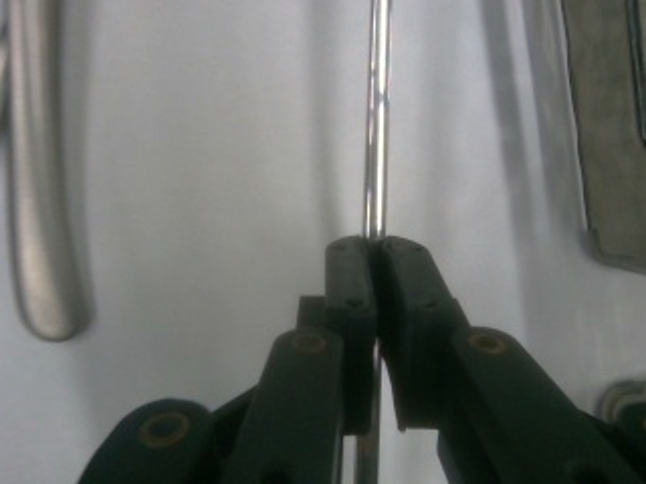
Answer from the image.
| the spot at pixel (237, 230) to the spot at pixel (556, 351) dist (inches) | 4.6 |
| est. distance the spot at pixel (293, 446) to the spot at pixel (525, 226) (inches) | 4.7 |
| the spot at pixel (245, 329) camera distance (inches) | 5.7 |
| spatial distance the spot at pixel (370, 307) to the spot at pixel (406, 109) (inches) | 3.3 |
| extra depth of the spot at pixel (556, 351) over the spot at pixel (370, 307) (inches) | 2.8 |
